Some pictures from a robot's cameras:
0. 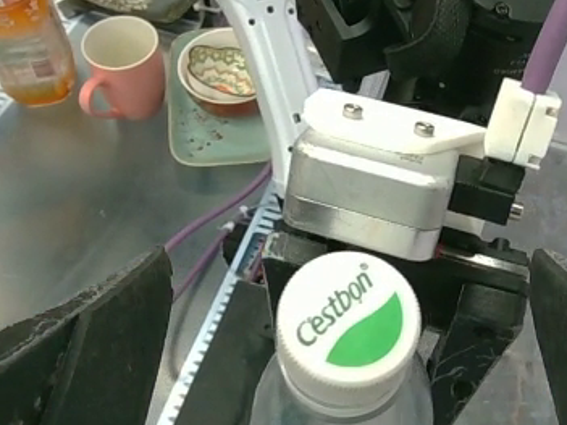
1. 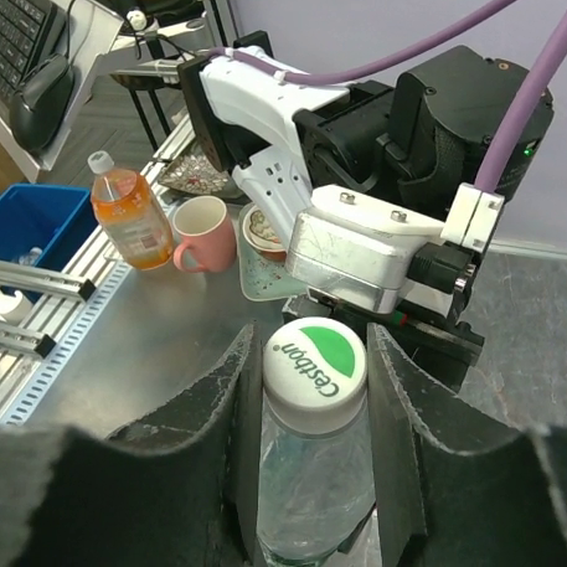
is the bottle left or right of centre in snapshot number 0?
left

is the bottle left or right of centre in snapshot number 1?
left

